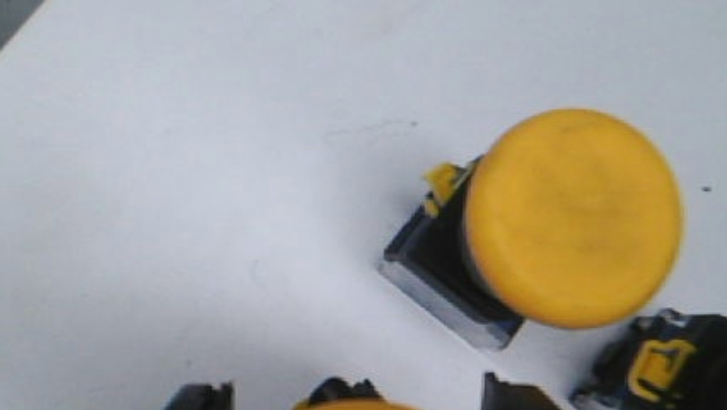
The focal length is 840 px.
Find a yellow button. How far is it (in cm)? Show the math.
Location: (574, 205)
Opposite edges: (497, 143), (650, 296)
Apparent size = sqrt((650 - 497)^2 + (296 - 143)^2) = 216 px
True size ≈ 3.7 cm
Depth = focal length * true size / apparent size = 840 * 3.7 / 216 = 14.4 cm
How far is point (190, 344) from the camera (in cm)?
20.2
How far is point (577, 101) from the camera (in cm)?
22.6
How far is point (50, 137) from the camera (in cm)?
20.2
